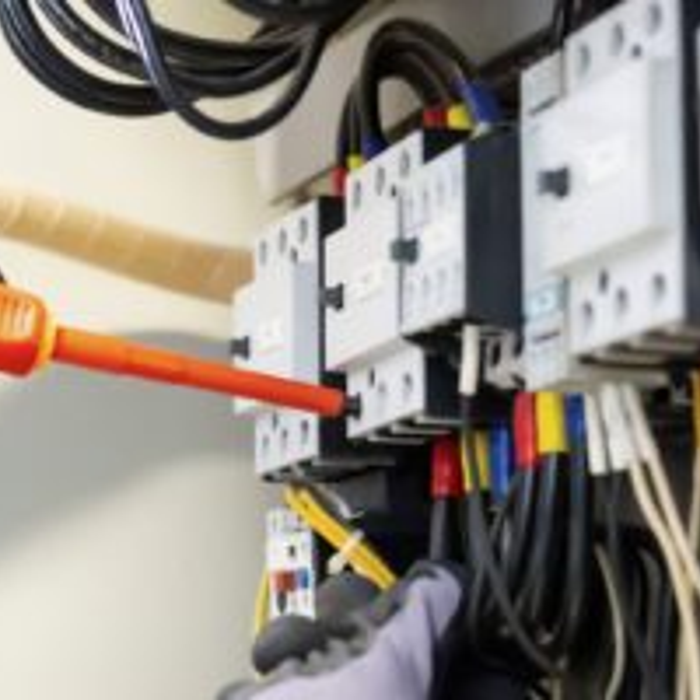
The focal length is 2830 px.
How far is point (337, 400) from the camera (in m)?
0.925
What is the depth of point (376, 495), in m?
0.961
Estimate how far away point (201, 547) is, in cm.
107.6
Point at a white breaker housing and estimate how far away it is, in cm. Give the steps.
Position in the image: (418, 278)
Edges: (372, 439), (456, 145)
Span in the image = √((456 − 372)² + (439 − 145)²) = 306 px
True span ≈ 9.4 cm
Distance = focal length × true span ÷ span in the image = 2830 × 9.4 ÷ 306 = 86.9 cm
